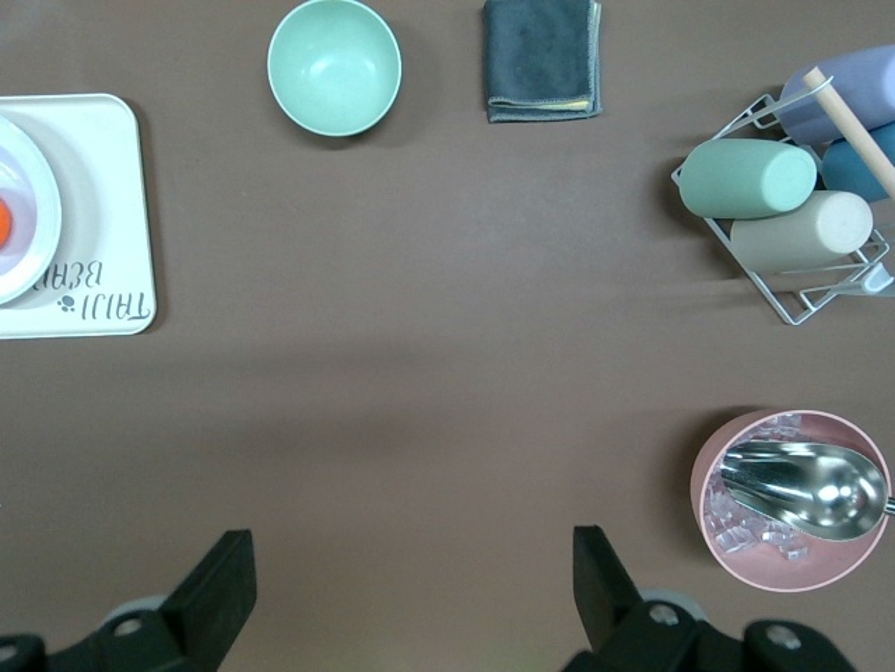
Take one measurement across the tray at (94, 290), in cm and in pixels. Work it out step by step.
Physical size ≈ 26.9 cm
Edges: (78, 94), (78, 335)
Size in pixels = 335 − 94 = 241 px
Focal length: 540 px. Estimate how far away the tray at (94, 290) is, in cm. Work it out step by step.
Depth = focal length × physical size ÷ size in pixels = 540 × 26.9 ÷ 241 = 60.3 cm
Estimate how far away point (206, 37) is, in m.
0.587
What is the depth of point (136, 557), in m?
0.661
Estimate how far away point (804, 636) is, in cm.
9.4
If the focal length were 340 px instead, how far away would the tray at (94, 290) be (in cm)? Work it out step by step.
Depth = focal length × physical size ÷ size in pixels = 340 × 26.9 ÷ 241 = 38.0 cm
